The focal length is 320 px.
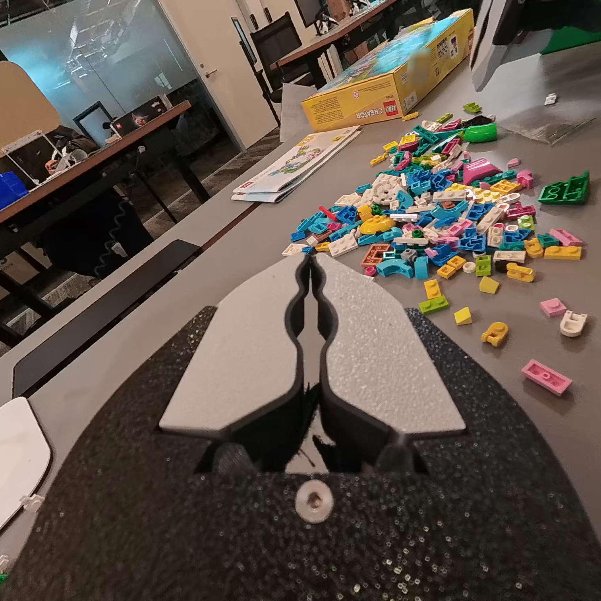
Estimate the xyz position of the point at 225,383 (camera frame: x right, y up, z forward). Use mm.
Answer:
(-17, -18, 75)

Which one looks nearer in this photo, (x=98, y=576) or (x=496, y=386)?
(x=98, y=576)

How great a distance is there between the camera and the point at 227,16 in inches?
136.85

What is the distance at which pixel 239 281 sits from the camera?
32.2 centimetres

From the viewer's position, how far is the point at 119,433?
6.6 cm

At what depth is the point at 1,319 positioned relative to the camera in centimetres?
314.2

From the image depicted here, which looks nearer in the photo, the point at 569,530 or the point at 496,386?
the point at 569,530

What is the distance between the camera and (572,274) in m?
0.17

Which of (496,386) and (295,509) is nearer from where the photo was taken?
(295,509)

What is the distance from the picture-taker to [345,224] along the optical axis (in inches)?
11.64

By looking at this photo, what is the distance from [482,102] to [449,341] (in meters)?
0.42

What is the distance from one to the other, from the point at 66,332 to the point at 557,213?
52.8 centimetres

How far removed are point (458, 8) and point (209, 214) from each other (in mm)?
2321

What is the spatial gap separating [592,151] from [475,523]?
0.30 meters

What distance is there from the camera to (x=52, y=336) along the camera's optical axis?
430 millimetres

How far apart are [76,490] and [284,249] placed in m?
0.28

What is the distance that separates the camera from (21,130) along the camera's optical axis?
1185mm

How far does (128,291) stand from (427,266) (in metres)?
0.38

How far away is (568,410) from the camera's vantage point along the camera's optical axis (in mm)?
131

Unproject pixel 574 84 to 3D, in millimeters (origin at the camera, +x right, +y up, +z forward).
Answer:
(280, 222, 302)

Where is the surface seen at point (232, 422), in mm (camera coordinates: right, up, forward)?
(-14, -24, 67)
